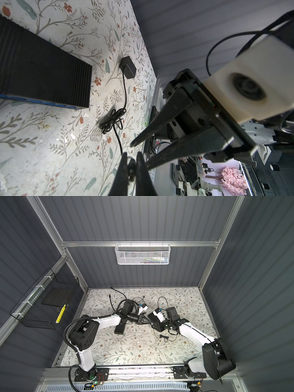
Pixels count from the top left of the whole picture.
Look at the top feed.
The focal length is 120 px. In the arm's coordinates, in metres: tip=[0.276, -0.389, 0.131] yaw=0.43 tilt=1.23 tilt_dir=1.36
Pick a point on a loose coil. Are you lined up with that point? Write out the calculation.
Loose coil: at (111, 121)
Going straight down, the gripper lands at: (52, 154)
Error right in the picture ≈ 0.103 m
Error up in the picture ≈ 0.053 m
Picture right, in the arm's axes = (cos(yaw), sin(yaw)) = (cos(0.43), sin(0.43)) = (0.909, 0.417)
Picture up, in the arm's axes = (-sin(yaw), cos(yaw)) = (-0.417, 0.909)
Move = error right × picture right + error up × picture up = 0.103 × (0.909, 0.417) + 0.053 × (-0.417, 0.909) = (0.072, 0.091) m
Target = tip + move = (0.276, -0.389) + (0.072, 0.091) = (0.348, -0.298) m
Distance to move = √(0.072² + 0.091²) = 0.116 m
Lined up (within 0.02 m)? 0.116 ≥ 0.02, so no
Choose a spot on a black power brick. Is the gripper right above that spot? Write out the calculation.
Black power brick: at (127, 68)
Going straight down, the gripper lands at: (52, 154)
Error right in the picture ≈ 0.136 m
Error up in the picture ≈ 0.189 m
Picture right, in the arm's axes = (cos(yaw), sin(yaw)) = (cos(0.43), sin(0.43)) = (0.909, 0.417)
Picture up, in the arm's axes = (-sin(yaw), cos(yaw)) = (-0.417, 0.909)
Move = error right × picture right + error up × picture up = 0.136 × (0.909, 0.417) + 0.189 × (-0.417, 0.909) = (0.045, 0.229) m
Target = tip + move = (0.276, -0.389) + (0.045, 0.229) = (0.321, -0.160) m
Distance to move = √(0.045² + 0.229²) = 0.233 m
Lined up (within 0.02 m)? 0.233 ≥ 0.02, so no
